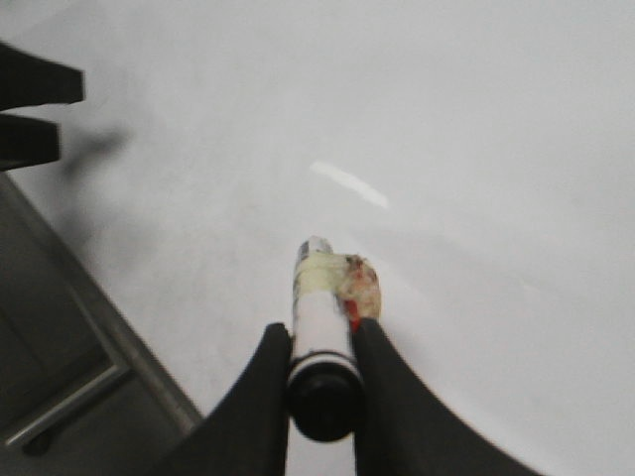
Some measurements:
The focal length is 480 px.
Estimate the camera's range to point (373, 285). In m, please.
0.139 metres
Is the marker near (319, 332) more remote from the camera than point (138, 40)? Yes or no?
No
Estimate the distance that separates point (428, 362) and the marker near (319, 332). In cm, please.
13.6 centimetres
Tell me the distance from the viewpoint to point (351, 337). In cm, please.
10.3 centimetres
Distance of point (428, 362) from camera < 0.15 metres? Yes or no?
No
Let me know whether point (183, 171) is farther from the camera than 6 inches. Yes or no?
Yes
